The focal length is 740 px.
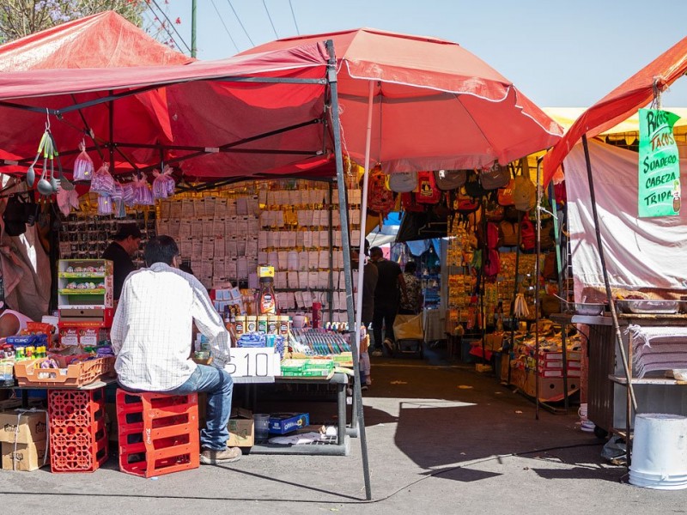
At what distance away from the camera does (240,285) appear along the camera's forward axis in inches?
354

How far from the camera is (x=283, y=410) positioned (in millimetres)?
8312

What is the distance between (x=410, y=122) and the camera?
316 inches

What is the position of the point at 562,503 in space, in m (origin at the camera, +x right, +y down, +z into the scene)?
(1.50, 1.68, 5.07)

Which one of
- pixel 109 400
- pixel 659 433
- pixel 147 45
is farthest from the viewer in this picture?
pixel 147 45

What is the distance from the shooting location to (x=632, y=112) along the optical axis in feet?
19.0

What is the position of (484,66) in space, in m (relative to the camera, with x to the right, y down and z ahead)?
(1.19, -1.61, 6.24)

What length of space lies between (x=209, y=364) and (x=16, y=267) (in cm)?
444

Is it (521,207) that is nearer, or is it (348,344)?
(348,344)

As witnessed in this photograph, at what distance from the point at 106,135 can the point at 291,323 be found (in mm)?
3136

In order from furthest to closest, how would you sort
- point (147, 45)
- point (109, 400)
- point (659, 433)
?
point (147, 45), point (109, 400), point (659, 433)

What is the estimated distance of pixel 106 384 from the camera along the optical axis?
591cm

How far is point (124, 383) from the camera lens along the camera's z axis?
223 inches

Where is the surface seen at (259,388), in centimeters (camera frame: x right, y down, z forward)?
(-96, 150, 851)

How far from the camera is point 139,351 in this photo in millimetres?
5633

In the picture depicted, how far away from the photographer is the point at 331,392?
8570 millimetres

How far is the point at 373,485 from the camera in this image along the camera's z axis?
5488 millimetres

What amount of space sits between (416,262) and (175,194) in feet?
31.2

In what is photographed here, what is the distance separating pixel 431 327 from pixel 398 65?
35.6 ft

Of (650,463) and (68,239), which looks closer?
(650,463)

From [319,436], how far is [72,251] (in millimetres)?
4555

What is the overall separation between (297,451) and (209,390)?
982 millimetres

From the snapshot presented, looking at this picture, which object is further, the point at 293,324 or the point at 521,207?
the point at 521,207
